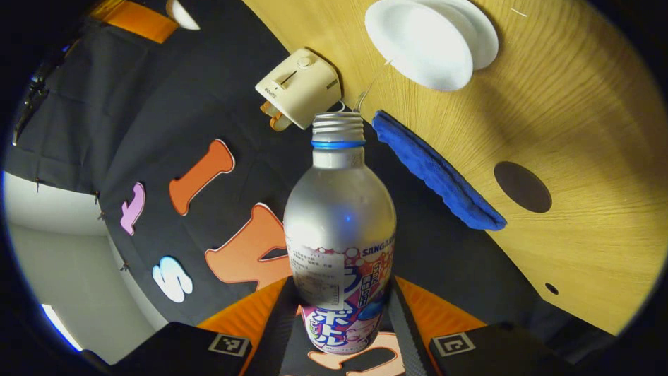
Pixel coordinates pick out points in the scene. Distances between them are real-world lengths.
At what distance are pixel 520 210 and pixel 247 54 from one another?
0.848 metres

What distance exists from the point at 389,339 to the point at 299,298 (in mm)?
543

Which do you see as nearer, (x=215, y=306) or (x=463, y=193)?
(x=463, y=193)

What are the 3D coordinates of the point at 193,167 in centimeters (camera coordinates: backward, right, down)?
(-67.2, -48.5, -8.2)

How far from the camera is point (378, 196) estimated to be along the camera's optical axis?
0.101m

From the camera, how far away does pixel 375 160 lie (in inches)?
23.11

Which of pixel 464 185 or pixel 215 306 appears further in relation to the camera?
pixel 215 306

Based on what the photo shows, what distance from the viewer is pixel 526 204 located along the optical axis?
0.704 feet

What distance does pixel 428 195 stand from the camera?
1.737ft

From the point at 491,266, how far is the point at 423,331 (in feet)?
1.799

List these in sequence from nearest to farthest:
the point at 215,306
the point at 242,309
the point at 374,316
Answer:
1. the point at 242,309
2. the point at 374,316
3. the point at 215,306

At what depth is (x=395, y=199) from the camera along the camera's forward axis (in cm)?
54.3

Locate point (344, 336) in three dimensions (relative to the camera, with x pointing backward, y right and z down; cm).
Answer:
(-11.0, 0.6, 10.3)

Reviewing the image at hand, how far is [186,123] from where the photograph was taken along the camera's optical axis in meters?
0.628

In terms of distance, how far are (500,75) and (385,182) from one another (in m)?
0.451

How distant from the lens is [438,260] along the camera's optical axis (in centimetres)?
48.3

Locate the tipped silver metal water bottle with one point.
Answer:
[338, 228]

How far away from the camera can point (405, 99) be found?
1.053 feet
